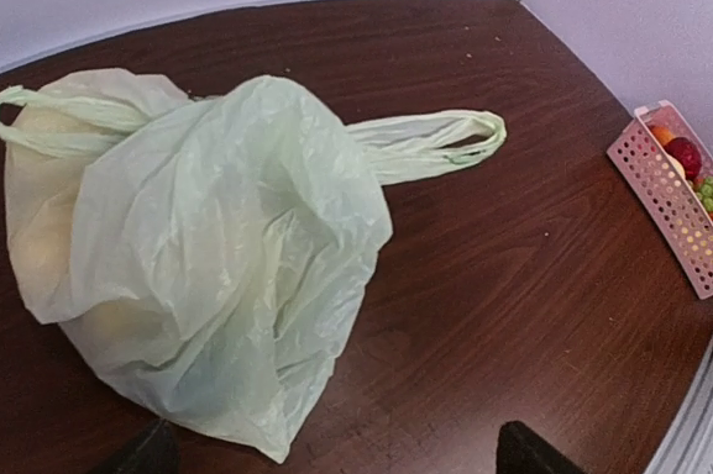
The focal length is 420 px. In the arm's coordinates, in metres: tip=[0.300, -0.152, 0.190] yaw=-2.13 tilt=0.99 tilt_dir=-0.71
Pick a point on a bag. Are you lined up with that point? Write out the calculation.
Bag: at (197, 238)
Going straight down, the gripper lands at: (276, 454)
Error right in the image: about -0.050 m
Error up in the image: about 0.086 m
Image right, in the arm's axes = (cos(yaw), sin(yaw)) = (cos(-2.13), sin(-2.13)) = (-0.531, -0.848)
Image up, in the arm's axes = (-sin(yaw), cos(yaw)) = (0.848, -0.531)
Move = error right * image right + error up * image up = -0.050 * (-0.531, -0.848) + 0.086 * (0.848, -0.531) = (0.099, -0.003) m
Goal = tip + move = (0.300, -0.152) + (0.099, -0.003) = (0.399, -0.155) m
Distance to move = sqrt(0.099^2 + (-0.003)^2) = 0.099 m
Lined up (within 0.02 m)? 0.099 >= 0.02, so no
